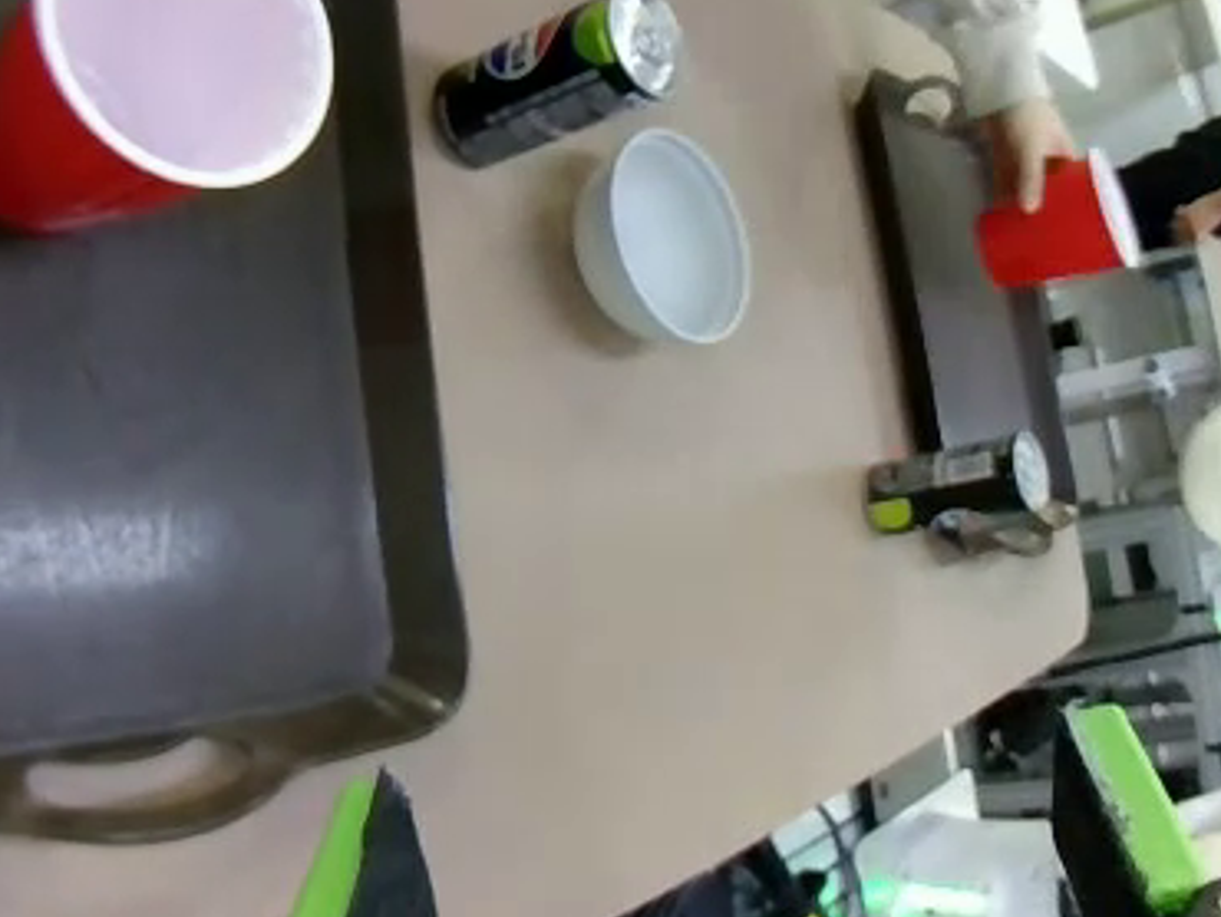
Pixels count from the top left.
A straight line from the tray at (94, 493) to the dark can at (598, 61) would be 0.26 m long.
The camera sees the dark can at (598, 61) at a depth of 0.48 m.
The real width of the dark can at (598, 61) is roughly 0.05 m.
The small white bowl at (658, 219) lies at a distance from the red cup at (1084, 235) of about 0.48 m.
